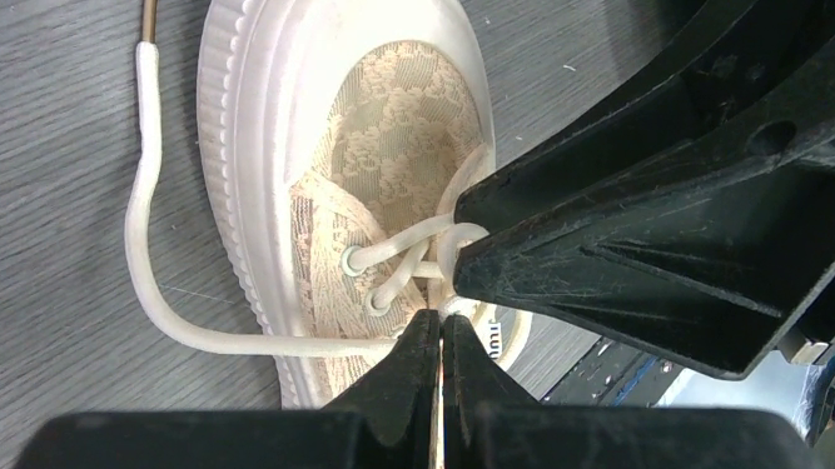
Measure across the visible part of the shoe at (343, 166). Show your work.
Actual size ≈ 11.4 cm
Endpoints: (130, 206), (492, 139)
Apparent size = √((492 - 130)² + (206 - 139)²) = 368 px
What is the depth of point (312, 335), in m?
0.157
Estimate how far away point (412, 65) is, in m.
0.155
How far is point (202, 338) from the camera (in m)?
0.151
